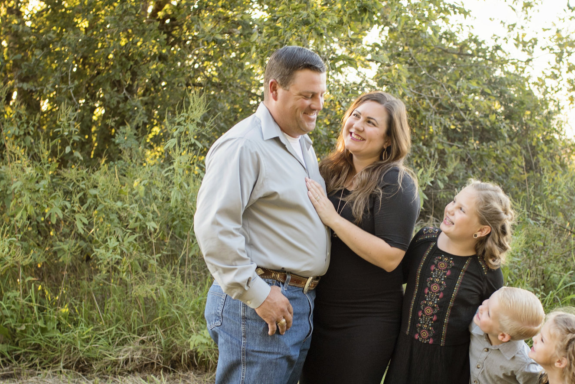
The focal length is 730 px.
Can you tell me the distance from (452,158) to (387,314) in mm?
4112

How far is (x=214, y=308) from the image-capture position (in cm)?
257

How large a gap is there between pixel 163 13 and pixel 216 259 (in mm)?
4407

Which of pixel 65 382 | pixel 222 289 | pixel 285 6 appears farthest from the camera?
pixel 285 6

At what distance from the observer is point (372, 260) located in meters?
2.58

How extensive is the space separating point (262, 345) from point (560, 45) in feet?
16.8

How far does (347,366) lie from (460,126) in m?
4.46

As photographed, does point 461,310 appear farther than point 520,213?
No

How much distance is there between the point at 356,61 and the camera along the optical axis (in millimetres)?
5883

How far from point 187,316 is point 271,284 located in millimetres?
2596

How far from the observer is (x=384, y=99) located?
108 inches

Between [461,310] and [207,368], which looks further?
[207,368]

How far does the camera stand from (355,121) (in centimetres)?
275

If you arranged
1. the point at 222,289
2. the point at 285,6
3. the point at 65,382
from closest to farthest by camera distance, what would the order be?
the point at 222,289
the point at 65,382
the point at 285,6

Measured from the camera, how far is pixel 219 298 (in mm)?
2567

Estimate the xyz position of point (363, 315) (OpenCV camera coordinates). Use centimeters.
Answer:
(28, 46, 268)

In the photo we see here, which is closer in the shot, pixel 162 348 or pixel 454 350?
pixel 454 350

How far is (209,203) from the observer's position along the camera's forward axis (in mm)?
2429

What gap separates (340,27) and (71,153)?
2489 millimetres

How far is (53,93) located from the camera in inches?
244

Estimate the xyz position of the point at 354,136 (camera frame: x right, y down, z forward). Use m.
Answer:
(0.25, -0.20, 2.74)

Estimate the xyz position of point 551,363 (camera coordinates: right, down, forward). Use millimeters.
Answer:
(908, 591, 2431)

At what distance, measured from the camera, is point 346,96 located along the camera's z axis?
597 cm
